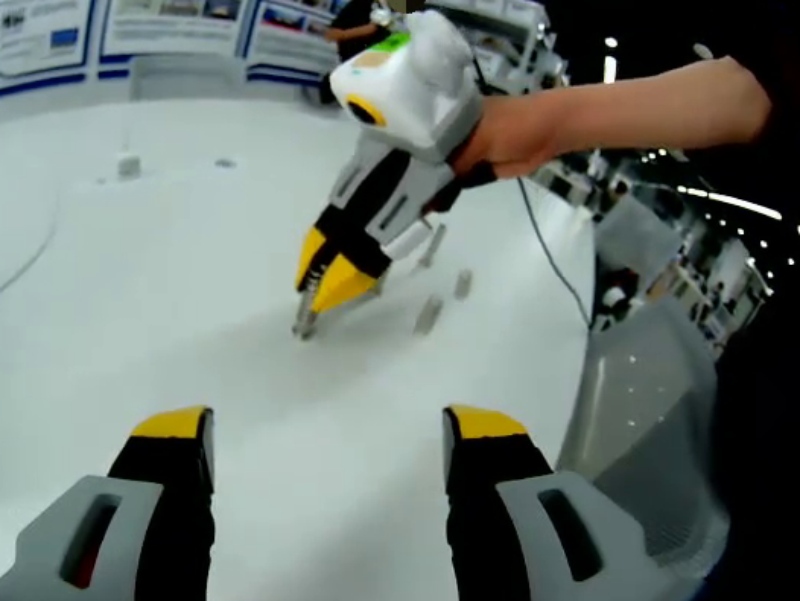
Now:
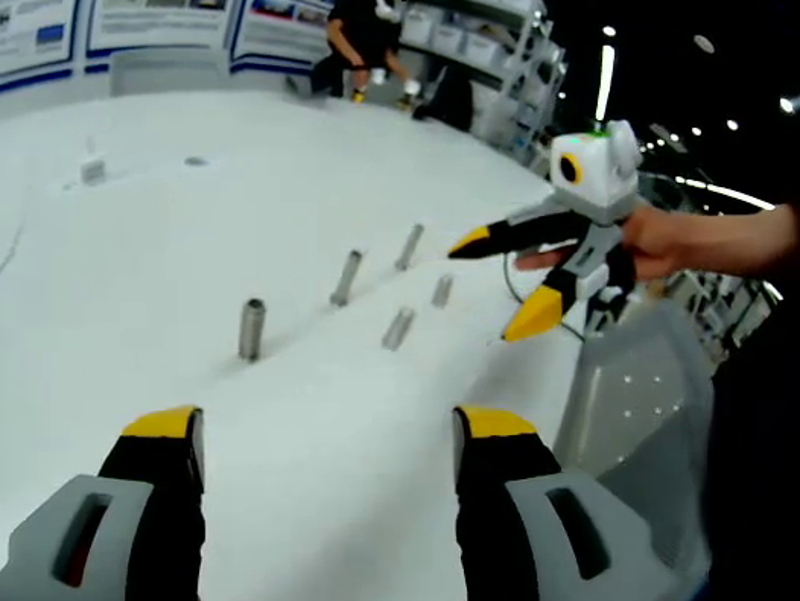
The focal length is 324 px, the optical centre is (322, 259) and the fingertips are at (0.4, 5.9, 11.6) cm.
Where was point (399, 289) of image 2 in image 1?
[422, 284]
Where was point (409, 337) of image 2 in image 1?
[436, 326]
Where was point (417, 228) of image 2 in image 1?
[440, 228]
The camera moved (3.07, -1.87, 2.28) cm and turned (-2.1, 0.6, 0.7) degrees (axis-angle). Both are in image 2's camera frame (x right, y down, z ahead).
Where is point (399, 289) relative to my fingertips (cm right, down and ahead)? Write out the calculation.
In image 1: (422, 284)
Lens distortion: too large to triangulate
Depth by eye ≈ 34.6 cm
Right of the camera ≈ 8.4 cm
Down from the camera ≈ 3.3 cm
Offset = (right, down, depth) − fingertips = (8.4, 3.3, 34.6) − (0.4, 5.9, 11.6) = (8.0, -2.6, 23.0) cm
Between the fingers? no
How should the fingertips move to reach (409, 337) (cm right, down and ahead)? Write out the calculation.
In image 1: (436, 326)
Lens distortion: small
Without the rotation = (436, 326) rotated by (2.1, -0.6, -0.7) degrees = (432, 312)
Parallax in y = 312 − 337 = -25 px
Pixels from centre = 312 − 259 = 53 px
Depth = (focal length × move down − pixels from centre × move ahead) / parallax = (324 × (-1.87) − 53 × 2.28) / (-25) = (-605.88 − 120.84) / (-25) = -726.72 / (-25) = 29.1 cm
Right of the camera ≈ 8.1 cm
Down from the camera ≈ 7.3 cm
Offset = (right, down, depth) − fingertips = (8.1, 7.3, 29.1) − (0.4, 5.9, 11.6) = (7.7, 1.4, 17.5) cm
Between the fingers? no
